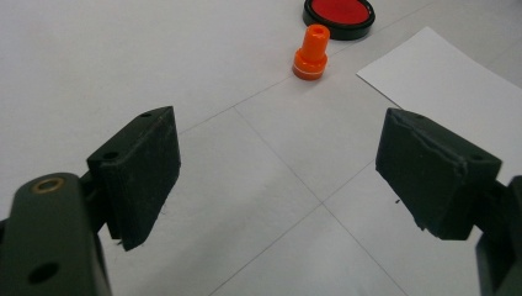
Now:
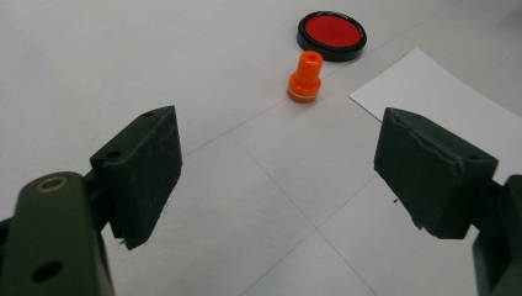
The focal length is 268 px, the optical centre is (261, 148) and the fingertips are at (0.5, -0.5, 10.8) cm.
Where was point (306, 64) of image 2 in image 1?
[312, 37]
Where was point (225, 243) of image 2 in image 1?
[229, 216]
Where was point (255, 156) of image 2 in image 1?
[259, 130]
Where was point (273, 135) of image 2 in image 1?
[278, 110]
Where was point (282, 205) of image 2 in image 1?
[287, 179]
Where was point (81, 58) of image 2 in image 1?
[83, 35]
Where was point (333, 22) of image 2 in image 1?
[340, 0]
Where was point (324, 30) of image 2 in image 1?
[331, 7]
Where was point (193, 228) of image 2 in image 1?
[196, 201]
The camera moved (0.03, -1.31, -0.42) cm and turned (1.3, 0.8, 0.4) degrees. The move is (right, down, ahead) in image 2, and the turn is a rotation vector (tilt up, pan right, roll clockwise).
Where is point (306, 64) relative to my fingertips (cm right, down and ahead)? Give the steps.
Match in image 1: (312, 37)
Lens distortion: small
Corrected for the turn = (312, 37) rotated by (-1.3, -0.8, -0.4) degrees = (307, 44)
Parallax in y = 44 − 64 = -20 px
Pixels from centre = 44 − 148 = -104 px
Depth = (focal length × move down − pixels from centre × move ahead) ÷ parallax = (268 × (-1.31) − (-104) × (-0.42)) ÷ (-20) = (-351.08 − 43.68) ÷ (-20) = -394.76 ÷ (-20) = 19.7 cm
Right of the camera = (x − centre x) × depth ÷ focal length = (306 − 261) × 19.7 ÷ 268 = 3.3 cm
Down from the camera = (y − centre y) × depth ÷ focal length = (64 − 148) × 19.7 ÷ 268 = -6.2 cm
From the fingertips = (right, down, depth) − fingertips = (3.3, -6.2, 19.7) − (0.5, -0.5, 10.8) = (2.8, -5.7, 8.9) cm
Between the fingers? no
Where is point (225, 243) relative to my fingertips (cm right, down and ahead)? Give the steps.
Match in image 1: (229, 216)
Lens distortion: small
Corrected for the turn = (229, 216) rotated by (-1.3, -0.8, -0.4) degrees = (225, 223)
Parallax in y = 223 − 243 = -20 px
Pixels from centre = 223 − 148 = 75 px
Depth = (focal length × move down − pixels from centre × move ahead) ÷ parallax = (268 × (-1.31) − 75 × (-0.42)) ÷ (-20) = (-351.08 − (-31.5)) ÷ (-20) = -319.58 ÷ (-20) = 16.0 cm
Right of the camera = (x − centre x) × depth ÷ focal length = (225 − 261) × 16.0 ÷ 268 = -2.1 cm
Down from the camera = (y − centre y) × depth ÷ focal length = (243 − 148) × 16.0 ÷ 268 = 5.7 cm
From the fingertips = (right, down, depth) − fingertips = (-2.1, 5.7, 16.0) − (0.5, -0.5, 10.8) = (-2.6, 6.2, 5.2) cm
Between the fingers? no
